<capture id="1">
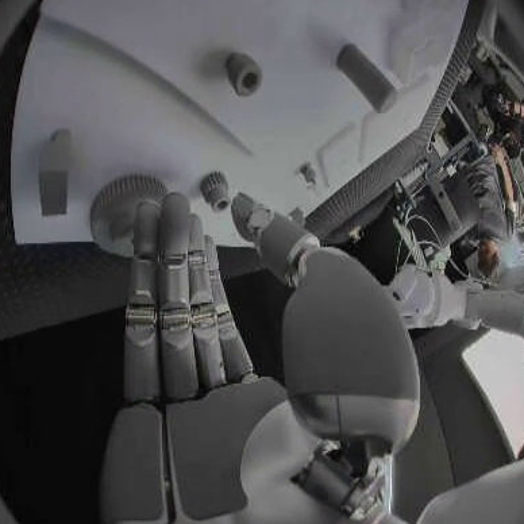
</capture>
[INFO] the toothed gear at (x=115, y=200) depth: 8.4 cm.
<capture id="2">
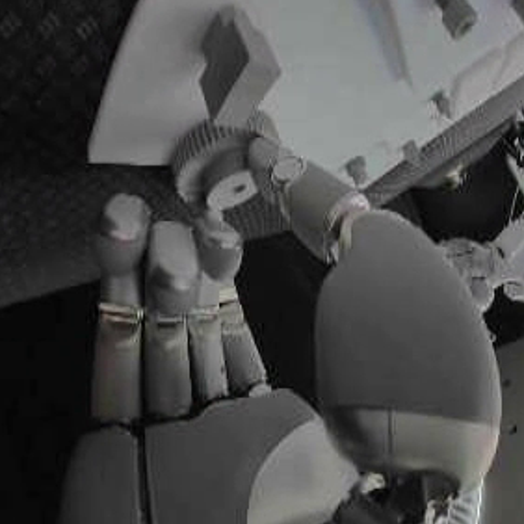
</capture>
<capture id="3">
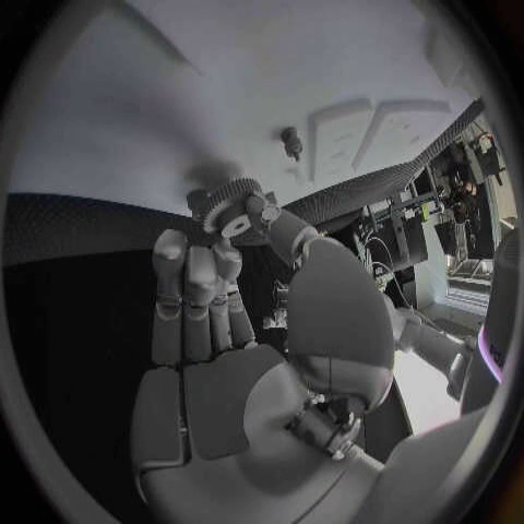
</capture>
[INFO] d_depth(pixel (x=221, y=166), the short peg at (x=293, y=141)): 2.1 cm.
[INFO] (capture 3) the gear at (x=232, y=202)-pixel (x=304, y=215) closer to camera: The gear at (x=232, y=202).
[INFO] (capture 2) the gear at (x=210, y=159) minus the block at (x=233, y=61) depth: 5.3 cm.
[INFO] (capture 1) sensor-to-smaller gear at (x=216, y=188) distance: 13.1 cm.
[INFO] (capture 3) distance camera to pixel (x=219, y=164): 11.0 cm.
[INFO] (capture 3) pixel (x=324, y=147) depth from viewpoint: 11.1 cm.
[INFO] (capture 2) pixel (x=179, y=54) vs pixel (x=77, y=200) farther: Pixel (x=77, y=200).
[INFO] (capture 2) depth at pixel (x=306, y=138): 16.0 cm.
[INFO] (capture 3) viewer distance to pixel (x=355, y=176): 20.2 cm.
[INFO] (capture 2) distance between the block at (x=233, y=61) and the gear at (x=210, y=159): 5.6 cm.
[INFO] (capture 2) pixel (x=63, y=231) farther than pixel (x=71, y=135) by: 4.6 cm.
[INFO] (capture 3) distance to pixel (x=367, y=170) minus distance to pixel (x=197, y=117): 11.8 cm.
